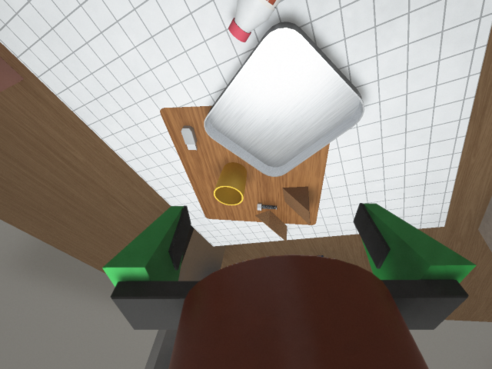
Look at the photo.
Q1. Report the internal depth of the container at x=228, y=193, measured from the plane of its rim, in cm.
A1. 7.5 centimeters

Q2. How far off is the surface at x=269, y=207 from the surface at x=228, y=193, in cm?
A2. 13.6 centimeters

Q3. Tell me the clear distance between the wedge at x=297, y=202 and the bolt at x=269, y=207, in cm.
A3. 2.4 centimeters

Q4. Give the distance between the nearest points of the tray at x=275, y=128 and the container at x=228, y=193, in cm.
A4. 3.9 centimeters

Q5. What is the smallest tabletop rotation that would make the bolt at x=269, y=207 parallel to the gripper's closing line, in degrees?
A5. 4 deg

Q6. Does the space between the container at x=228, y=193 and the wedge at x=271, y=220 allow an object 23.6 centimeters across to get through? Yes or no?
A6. no

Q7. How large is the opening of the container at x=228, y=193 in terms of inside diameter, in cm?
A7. 6.1 centimeters

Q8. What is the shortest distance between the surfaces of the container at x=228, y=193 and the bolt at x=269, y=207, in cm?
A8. 9.3 centimeters

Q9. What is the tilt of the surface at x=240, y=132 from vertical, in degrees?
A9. 90 deg

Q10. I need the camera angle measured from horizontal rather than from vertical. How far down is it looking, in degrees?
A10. 42 deg

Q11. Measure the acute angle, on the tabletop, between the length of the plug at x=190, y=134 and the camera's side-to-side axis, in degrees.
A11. 85 deg

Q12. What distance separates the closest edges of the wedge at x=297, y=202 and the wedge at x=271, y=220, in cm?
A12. 5.9 centimeters

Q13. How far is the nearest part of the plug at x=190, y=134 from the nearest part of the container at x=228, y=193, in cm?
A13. 7.5 centimeters

